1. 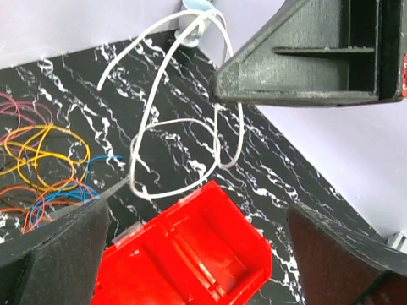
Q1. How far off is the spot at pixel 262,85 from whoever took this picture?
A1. 6.2 inches.

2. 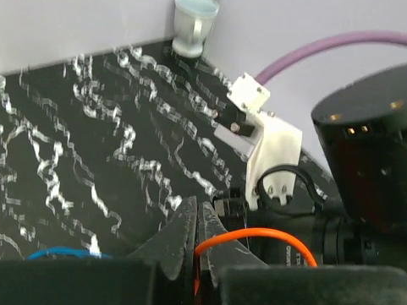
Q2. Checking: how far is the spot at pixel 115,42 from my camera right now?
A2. 25.3 inches.

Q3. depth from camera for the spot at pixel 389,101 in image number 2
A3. 4.7 inches.

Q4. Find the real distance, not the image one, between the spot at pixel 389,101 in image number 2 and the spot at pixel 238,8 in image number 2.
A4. 23.3 inches.

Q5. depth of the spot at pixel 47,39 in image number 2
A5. 21.6 inches.

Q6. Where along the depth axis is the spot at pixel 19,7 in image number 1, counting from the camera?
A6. 21.2 inches.

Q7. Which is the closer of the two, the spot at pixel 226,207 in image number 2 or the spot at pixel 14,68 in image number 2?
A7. The spot at pixel 226,207 in image number 2.

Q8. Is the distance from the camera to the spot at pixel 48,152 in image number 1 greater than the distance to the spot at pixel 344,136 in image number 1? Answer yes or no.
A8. No.

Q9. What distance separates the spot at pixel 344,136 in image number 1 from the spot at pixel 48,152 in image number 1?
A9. 24.3 inches.

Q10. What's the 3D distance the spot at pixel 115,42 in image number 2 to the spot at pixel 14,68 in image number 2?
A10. 7.3 inches.

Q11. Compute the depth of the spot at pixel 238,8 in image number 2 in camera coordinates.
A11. 25.6 inches.

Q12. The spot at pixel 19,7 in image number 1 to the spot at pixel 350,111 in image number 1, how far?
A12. 26.0 inches.

